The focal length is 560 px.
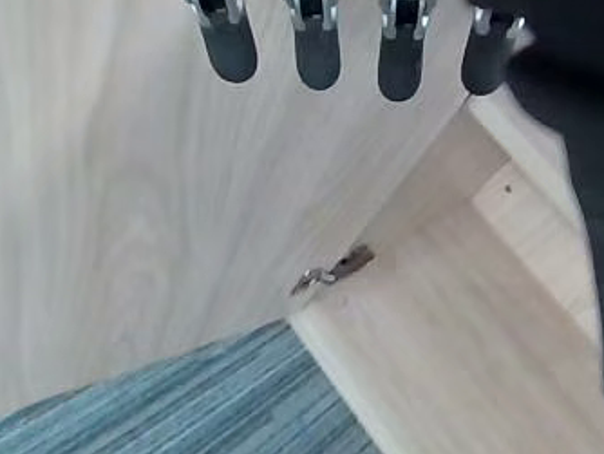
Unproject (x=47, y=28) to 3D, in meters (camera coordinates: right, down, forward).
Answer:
(-0.080, -0.064, 0.189)

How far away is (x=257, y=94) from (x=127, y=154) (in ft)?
0.21

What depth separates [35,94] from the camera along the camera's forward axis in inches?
8.35

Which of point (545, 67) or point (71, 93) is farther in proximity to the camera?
point (71, 93)

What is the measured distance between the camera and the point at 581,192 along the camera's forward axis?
0.232 ft

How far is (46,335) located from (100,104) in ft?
0.80

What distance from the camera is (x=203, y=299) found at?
19.49 inches

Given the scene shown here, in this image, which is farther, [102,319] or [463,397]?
[463,397]

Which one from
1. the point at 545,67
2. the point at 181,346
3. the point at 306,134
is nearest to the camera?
the point at 545,67

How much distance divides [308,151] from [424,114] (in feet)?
0.29

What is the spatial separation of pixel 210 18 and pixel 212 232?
24.9 centimetres

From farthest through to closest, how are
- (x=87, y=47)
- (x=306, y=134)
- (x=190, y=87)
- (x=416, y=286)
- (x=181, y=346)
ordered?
(x=416, y=286)
(x=181, y=346)
(x=306, y=134)
(x=190, y=87)
(x=87, y=47)

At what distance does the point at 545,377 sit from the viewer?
669mm

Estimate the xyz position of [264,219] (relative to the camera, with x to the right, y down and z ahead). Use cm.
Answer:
(-2.5, -0.5, 40.7)

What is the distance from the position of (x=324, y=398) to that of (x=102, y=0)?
1.710 feet

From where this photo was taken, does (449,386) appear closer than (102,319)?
No

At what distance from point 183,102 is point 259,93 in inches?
1.51

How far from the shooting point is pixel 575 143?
2.59 inches

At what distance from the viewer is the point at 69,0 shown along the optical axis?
0.18 m

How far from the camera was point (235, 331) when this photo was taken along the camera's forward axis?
0.62m

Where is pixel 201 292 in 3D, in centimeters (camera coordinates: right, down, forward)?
(-8.0, 5.2, 47.6)

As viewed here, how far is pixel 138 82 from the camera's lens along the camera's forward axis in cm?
22.9

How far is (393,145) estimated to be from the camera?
1.308 feet
